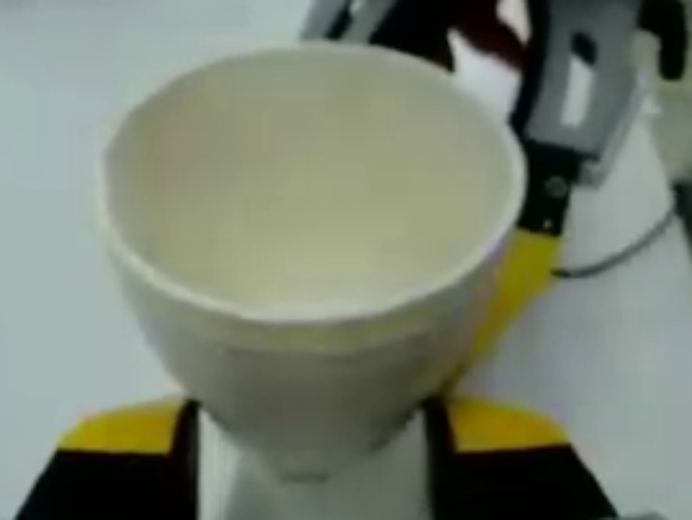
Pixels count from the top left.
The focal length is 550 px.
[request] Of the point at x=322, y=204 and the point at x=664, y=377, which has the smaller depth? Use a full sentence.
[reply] The nearer to the camera, of the point at x=322, y=204 and the point at x=664, y=377, is the point at x=322, y=204.
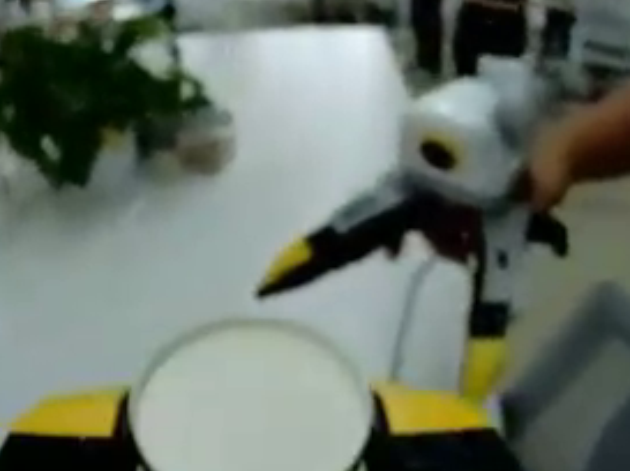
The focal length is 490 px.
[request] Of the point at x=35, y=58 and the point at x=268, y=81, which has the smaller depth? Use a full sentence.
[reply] The nearer to the camera, of the point at x=35, y=58 and the point at x=268, y=81, is the point at x=35, y=58.
